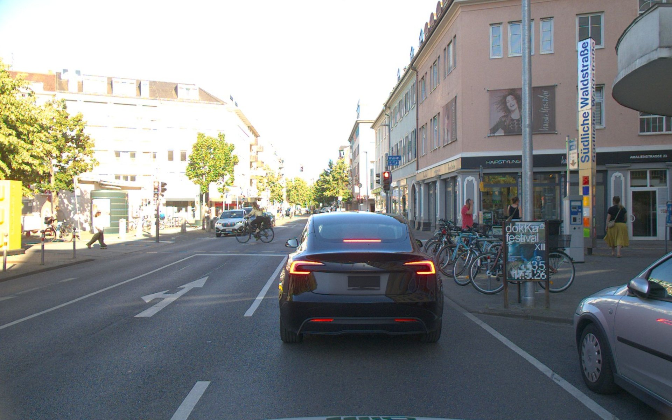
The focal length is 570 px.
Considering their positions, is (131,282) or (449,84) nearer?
(131,282)

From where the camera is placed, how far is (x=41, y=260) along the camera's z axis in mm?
17947

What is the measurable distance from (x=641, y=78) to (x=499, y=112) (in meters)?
16.8

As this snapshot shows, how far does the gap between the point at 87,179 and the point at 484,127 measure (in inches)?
1156

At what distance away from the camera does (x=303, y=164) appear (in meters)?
64.7

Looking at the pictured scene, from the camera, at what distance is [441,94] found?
32048mm

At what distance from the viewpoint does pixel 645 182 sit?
25.3m

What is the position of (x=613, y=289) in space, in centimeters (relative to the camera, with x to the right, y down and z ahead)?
(232, 68, 482)

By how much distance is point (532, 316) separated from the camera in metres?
7.99

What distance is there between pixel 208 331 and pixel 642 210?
27949 mm

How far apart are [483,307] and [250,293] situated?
4.08m

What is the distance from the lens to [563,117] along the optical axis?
85.2 feet

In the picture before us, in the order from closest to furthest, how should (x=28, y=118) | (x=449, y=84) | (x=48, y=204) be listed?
(x=28, y=118), (x=449, y=84), (x=48, y=204)

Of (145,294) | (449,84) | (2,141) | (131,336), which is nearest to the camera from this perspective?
(131,336)

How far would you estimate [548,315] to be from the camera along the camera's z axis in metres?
7.93

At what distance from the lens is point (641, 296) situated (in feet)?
14.0

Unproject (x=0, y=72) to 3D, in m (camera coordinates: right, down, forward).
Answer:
(-12.28, -4.59, 20.36)

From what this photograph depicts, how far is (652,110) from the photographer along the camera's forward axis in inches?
550

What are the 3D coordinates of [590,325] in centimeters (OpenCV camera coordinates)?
(223, 101, 506)

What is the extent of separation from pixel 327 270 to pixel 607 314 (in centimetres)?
256

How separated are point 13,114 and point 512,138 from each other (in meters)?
20.8

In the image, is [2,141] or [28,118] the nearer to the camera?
[2,141]
